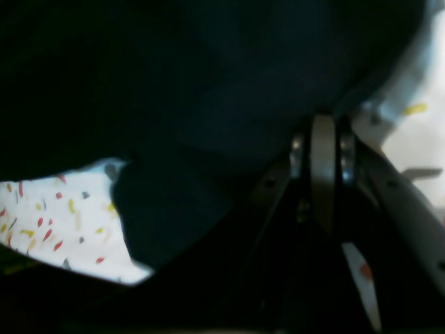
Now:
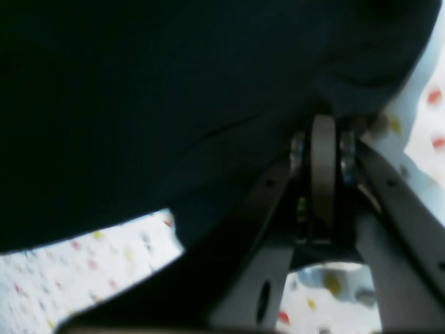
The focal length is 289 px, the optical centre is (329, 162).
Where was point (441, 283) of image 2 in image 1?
on the gripper
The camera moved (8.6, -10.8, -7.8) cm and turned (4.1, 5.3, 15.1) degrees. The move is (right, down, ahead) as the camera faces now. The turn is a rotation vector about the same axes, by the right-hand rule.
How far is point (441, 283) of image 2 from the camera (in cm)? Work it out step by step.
Match in image 1: it moves with the camera, so can't triangulate
Depth ≈ 5.2 cm
